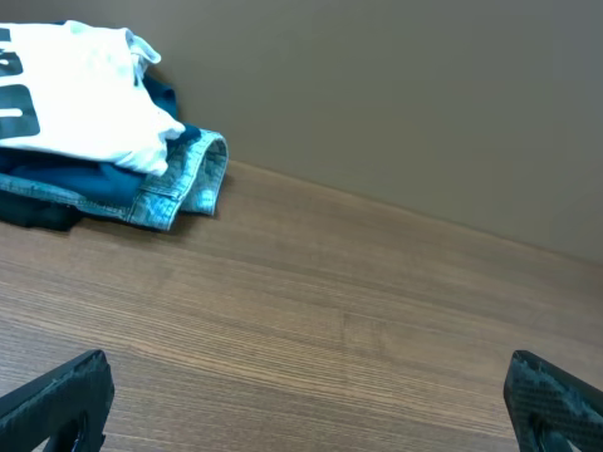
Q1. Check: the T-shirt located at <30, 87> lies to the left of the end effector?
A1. yes

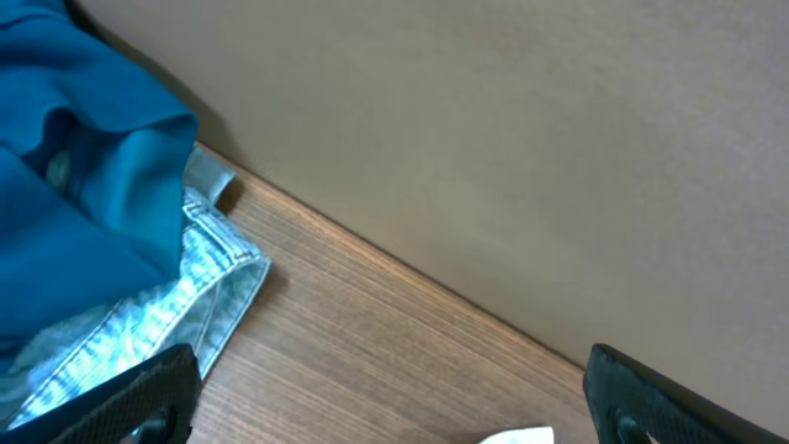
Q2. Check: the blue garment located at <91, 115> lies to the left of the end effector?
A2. yes

